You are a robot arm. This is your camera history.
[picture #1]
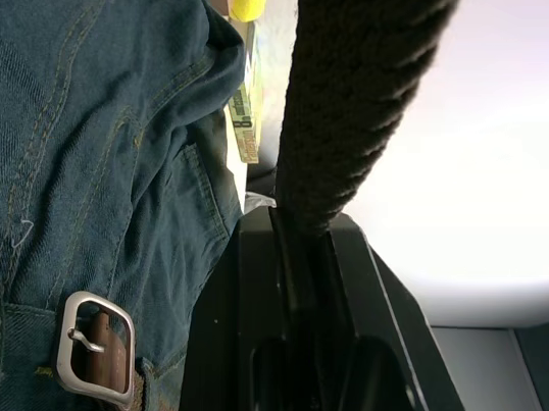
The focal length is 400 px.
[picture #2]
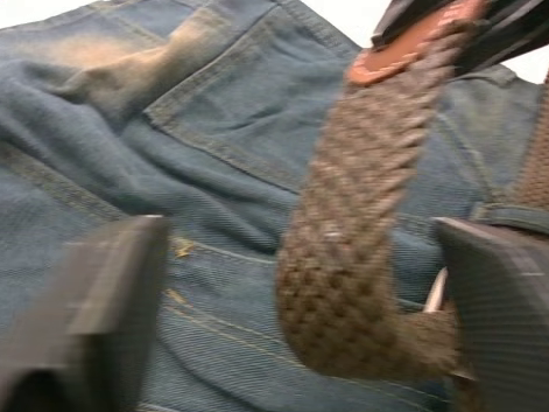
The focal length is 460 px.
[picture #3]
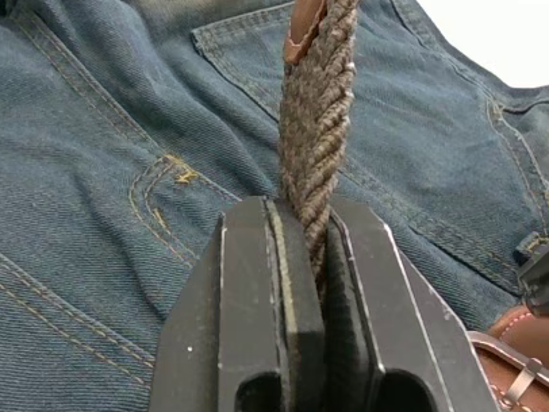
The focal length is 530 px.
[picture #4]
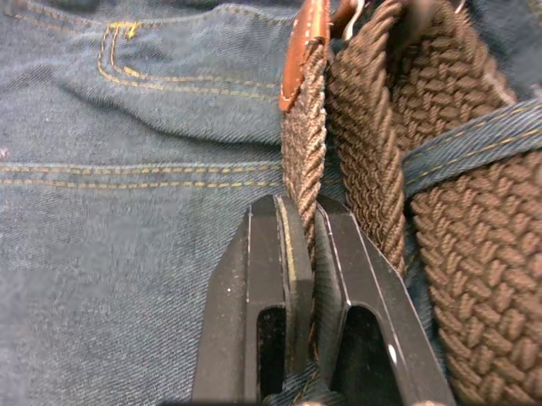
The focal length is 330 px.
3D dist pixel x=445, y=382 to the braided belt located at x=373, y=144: 53 millimetres
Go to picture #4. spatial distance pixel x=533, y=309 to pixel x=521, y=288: 5 millimetres
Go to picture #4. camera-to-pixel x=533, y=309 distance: 64 millimetres
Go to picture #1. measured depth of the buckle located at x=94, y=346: 164 millimetres
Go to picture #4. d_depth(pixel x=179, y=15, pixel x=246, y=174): 43 millimetres
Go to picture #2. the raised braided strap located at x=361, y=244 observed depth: 89 millimetres
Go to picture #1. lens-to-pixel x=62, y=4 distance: 167 millimetres
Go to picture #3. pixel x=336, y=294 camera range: 70 millimetres
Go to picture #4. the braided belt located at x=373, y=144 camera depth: 83 millimetres
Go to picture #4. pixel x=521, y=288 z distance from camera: 68 millimetres
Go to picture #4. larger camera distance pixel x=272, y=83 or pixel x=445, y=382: pixel x=272, y=83
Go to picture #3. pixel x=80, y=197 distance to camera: 212 millimetres
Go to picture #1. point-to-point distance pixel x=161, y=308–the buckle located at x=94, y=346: 104 millimetres
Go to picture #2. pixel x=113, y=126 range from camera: 279 millimetres
